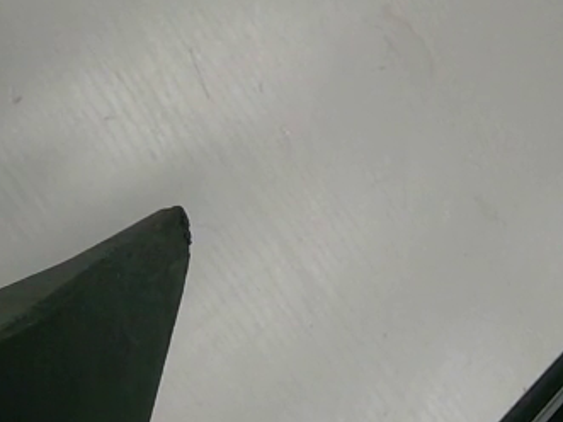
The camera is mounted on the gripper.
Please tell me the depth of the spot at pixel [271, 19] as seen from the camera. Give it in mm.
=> 327 mm
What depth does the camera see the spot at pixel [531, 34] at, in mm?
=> 388 mm
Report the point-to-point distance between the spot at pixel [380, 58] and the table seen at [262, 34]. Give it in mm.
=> 67 mm
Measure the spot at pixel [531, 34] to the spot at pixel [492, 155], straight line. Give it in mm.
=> 81 mm
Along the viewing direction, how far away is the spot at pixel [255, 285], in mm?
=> 341 mm
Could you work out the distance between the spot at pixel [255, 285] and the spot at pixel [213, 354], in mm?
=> 38 mm
